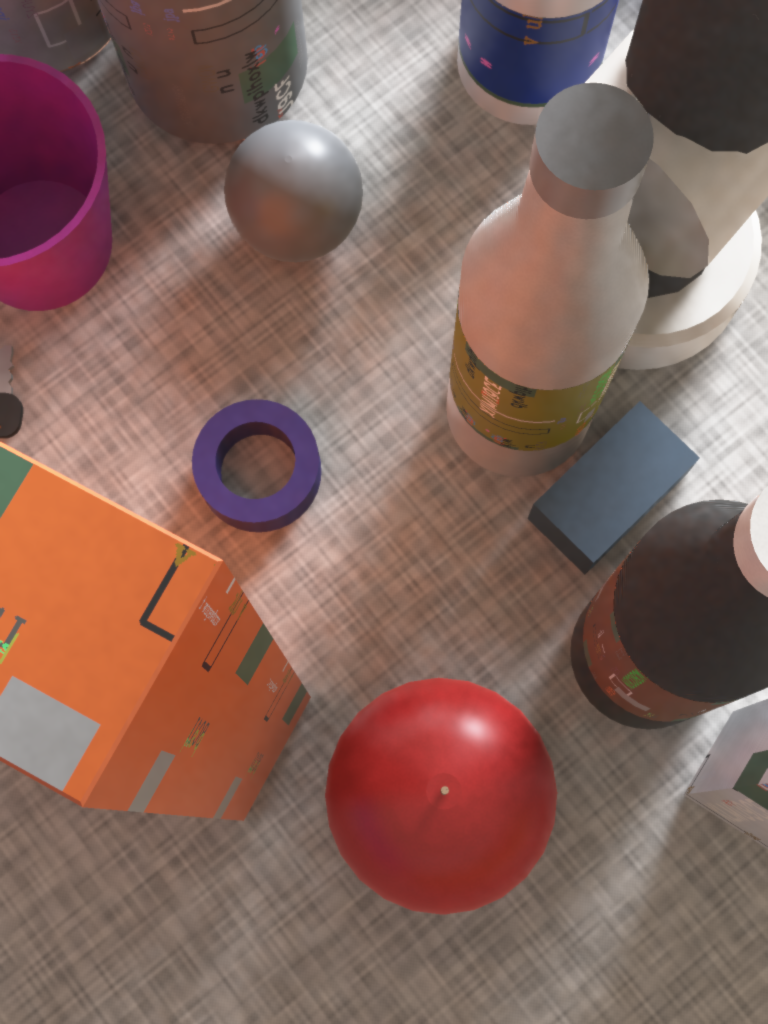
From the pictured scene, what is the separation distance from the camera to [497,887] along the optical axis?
481mm

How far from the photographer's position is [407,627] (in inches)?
22.02

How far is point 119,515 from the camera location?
0.28 m

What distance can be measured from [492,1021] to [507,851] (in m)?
0.09

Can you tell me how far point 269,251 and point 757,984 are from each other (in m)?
0.34

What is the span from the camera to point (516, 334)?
16.94 inches

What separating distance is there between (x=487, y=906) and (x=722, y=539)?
230 mm

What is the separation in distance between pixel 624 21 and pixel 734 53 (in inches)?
10.01

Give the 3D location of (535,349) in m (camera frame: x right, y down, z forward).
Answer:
(0.047, -0.050, 0.433)

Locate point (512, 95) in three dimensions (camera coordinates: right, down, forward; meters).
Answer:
(0.054, -0.175, 0.587)

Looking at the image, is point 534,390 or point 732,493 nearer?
point 534,390

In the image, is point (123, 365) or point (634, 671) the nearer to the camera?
point (634, 671)

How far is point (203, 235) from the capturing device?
59.8 cm

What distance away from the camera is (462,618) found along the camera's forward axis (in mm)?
560

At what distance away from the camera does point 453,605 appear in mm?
561

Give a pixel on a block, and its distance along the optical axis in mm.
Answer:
(612, 487), 544 mm

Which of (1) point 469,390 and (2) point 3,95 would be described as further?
(2) point 3,95

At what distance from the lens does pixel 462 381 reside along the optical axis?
50.4 centimetres
